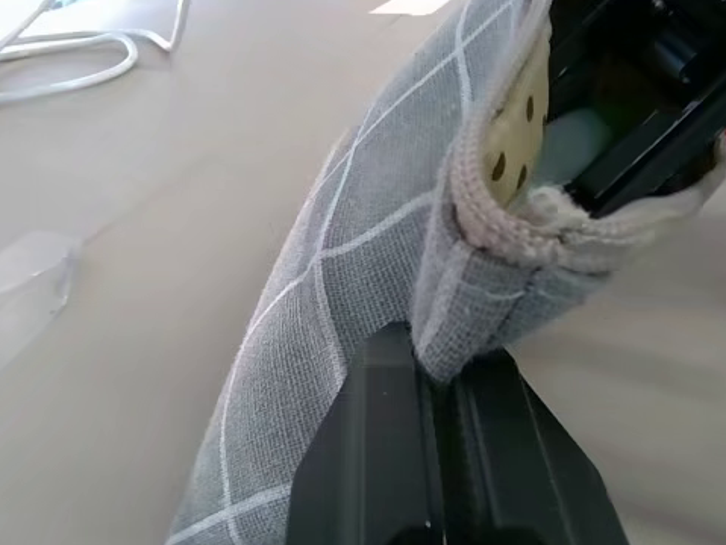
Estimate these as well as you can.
**Can you tell how far the soft grey plaid fabric pouch at (381, 221) is from the camera?
Options: 7.3 cm | 11.3 cm**
11.3 cm

**Figure out whether the point at (91, 252) or the point at (250, 109) is nearer the camera.
Options: the point at (250, 109) | the point at (91, 252)**
the point at (91, 252)

**how far apart the soft grey plaid fabric pouch at (381, 221) and the point at (250, 109)
Options: 6.8 cm | 55.0 cm | 13.7 cm | 27.4 cm**
27.4 cm

**Camera-to-point at (364, 15) range?
Options: 53.9 cm | 75.6 cm**
53.9 cm

**depth of the point at (172, 468)
Options: 7.4 cm | 14.6 cm**
14.6 cm

**I'm wondering how far the point at (353, 194) is from the point at (23, 489).
Options: 11.1 cm | 22.9 cm**
11.1 cm

**Tell me which of the point at (23, 489) and the point at (15, 282) is more distant from the lens.
Options: the point at (15, 282) | the point at (23, 489)**
the point at (15, 282)

**distance the point at (15, 282) and the point at (172, 468)
Options: 18.8 cm | 8.3 cm | 12.5 cm | 28.3 cm**
12.5 cm

